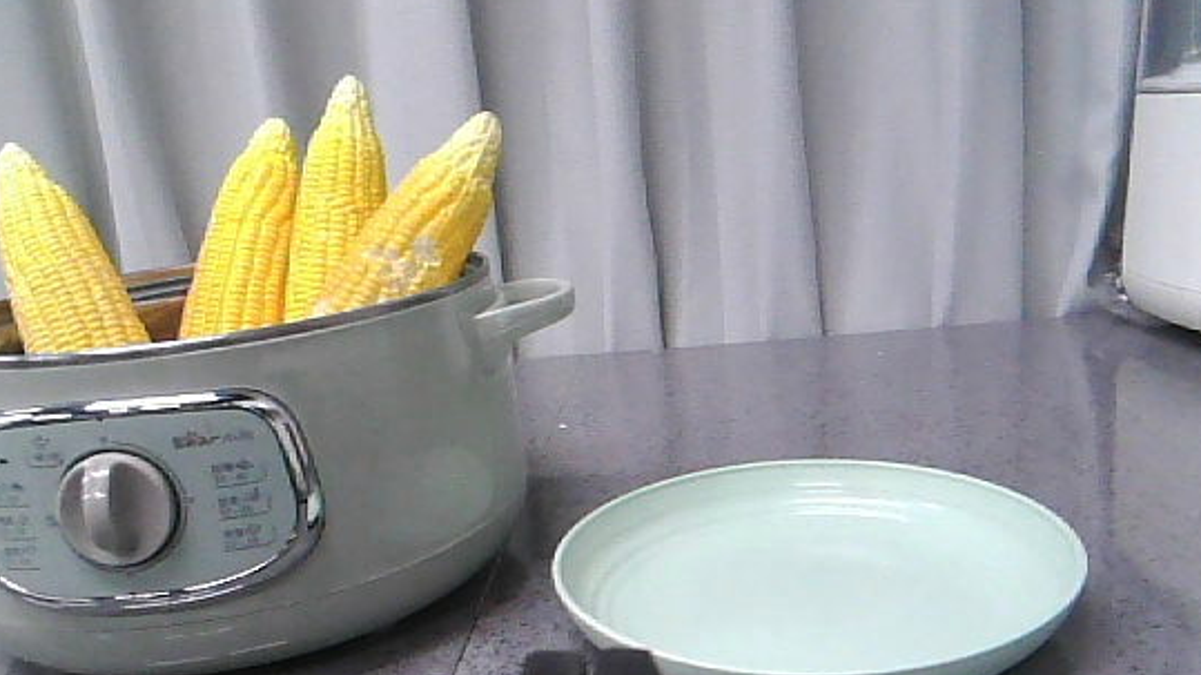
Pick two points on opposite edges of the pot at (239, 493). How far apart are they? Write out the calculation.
Actual size: about 12.1 cm
Endpoints: (225, 336), (256, 662)
Size in the image = sqrt((256 - 225)^2 + (662 - 336)^2) = 327 px
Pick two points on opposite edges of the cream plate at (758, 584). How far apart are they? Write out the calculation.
Actual size: about 18.6 cm
Endpoints: (555, 584), (1081, 584)
Size in the image = 1081 - 555 = 526 px
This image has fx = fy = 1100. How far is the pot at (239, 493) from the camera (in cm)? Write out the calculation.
Depth = focal length * actual size / size in the image = 1100 * 12.1 / 327 = 40.7 cm
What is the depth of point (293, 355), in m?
0.385
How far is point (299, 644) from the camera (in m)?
0.413
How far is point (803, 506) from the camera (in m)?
0.506
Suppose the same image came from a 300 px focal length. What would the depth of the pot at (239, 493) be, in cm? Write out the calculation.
Depth = focal length * actual size / size in the image = 300 * 12.1 / 327 = 11.1 cm
